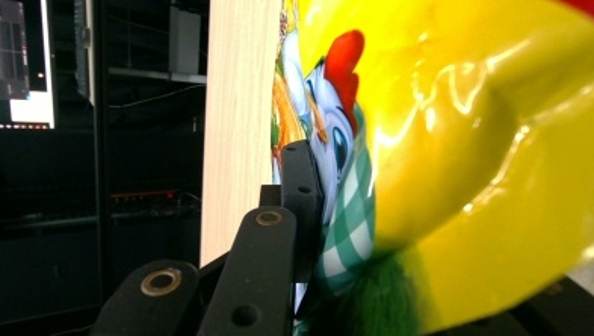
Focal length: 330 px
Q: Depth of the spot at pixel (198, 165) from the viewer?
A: 1.93 m
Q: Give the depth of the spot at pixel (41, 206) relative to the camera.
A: 1.58 m
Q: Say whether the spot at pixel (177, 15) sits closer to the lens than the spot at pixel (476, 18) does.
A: No
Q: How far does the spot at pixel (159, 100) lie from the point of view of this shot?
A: 1.77 m
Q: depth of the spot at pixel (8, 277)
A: 1.33 m
